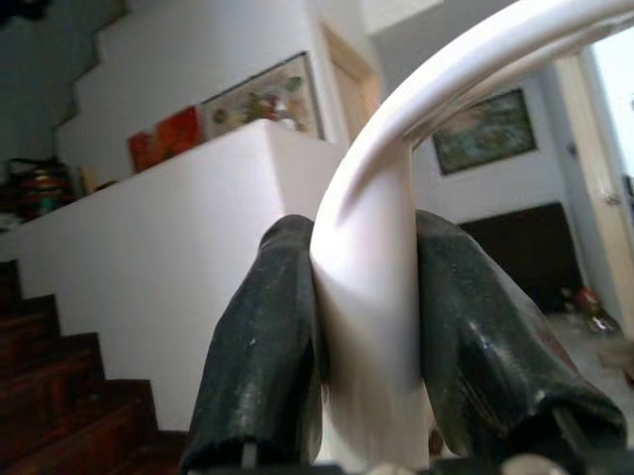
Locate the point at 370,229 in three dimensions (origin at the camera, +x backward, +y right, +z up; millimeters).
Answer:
(-66, 9, 0)

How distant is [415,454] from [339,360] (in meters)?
0.026

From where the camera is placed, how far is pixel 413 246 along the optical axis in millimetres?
70

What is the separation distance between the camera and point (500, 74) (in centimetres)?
6.2

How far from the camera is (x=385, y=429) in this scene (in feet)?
0.248

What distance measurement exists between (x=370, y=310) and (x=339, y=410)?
2.4cm

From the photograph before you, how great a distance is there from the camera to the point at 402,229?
67mm

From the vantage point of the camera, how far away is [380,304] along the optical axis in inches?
2.69

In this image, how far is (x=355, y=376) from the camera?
7.3 centimetres

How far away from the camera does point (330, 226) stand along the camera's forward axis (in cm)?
6.8

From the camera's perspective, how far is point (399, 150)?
63mm

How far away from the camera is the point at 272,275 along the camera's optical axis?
64 millimetres

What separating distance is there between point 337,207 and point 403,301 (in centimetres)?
2.0

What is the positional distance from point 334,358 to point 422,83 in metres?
0.050

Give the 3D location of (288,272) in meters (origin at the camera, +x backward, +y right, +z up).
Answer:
(-0.065, -0.005, -0.007)

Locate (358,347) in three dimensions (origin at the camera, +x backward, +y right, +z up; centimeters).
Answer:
(-7.1, 0.7, -2.1)

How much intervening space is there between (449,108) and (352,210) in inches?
0.85
